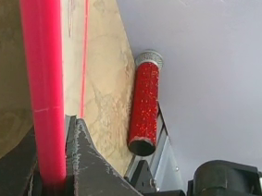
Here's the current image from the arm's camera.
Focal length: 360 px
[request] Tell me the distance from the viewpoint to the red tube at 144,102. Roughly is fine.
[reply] It's roughly 57cm from the lens.
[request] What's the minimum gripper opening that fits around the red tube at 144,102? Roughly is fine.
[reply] Looks like 4cm.
